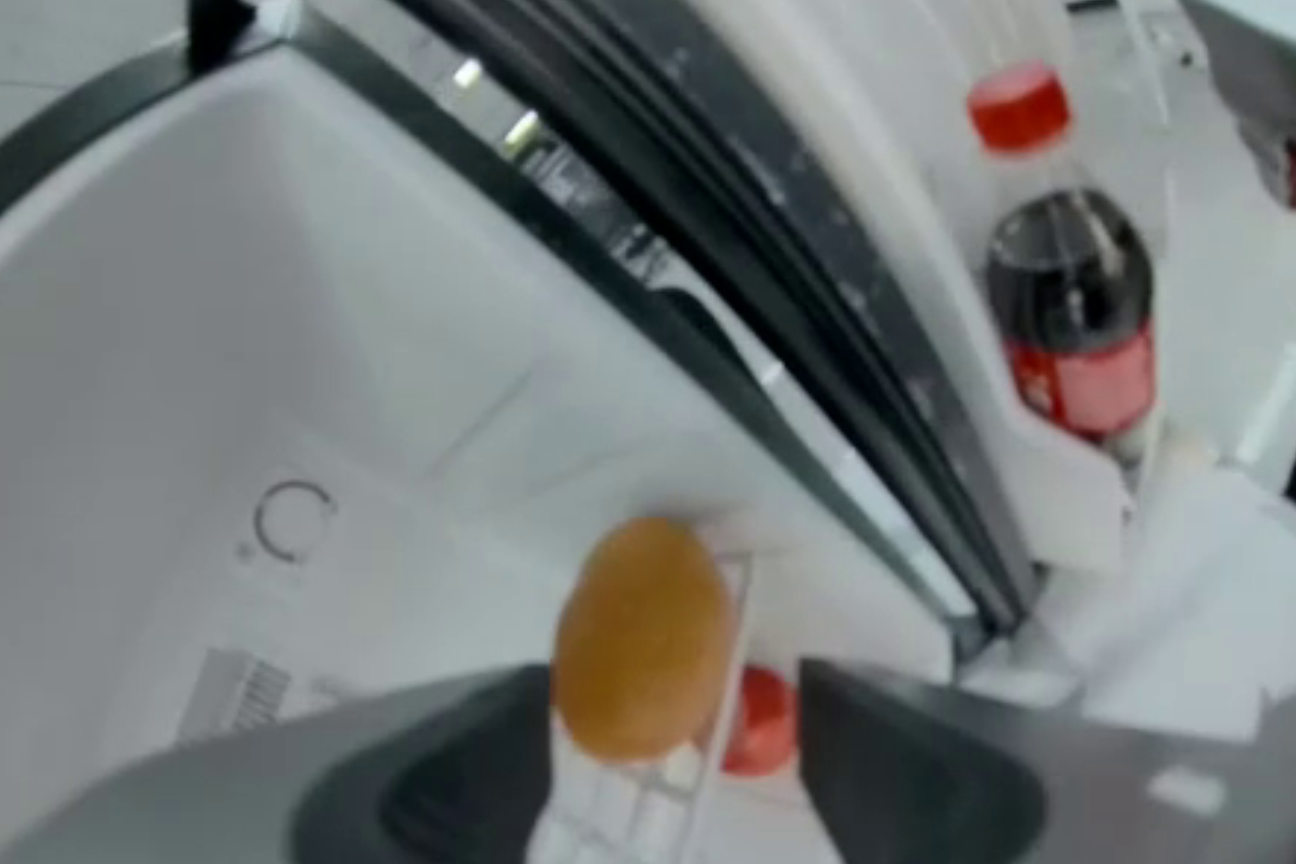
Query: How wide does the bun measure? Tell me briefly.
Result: About 6.2 centimeters.
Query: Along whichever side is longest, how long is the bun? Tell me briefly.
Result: Estimated 9.0 centimeters.
